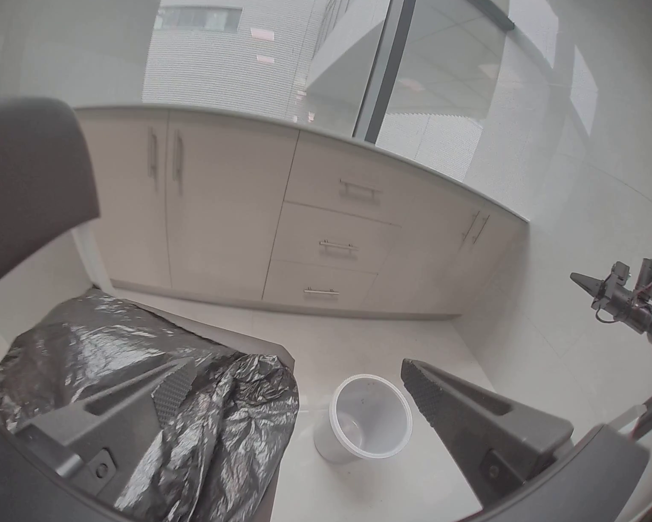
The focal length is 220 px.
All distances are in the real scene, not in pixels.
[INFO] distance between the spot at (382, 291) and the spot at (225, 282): 68.0cm
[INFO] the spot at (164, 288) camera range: 74.0cm
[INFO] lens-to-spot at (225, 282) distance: 78.9cm
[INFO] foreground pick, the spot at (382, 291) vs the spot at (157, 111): the spot at (157, 111)
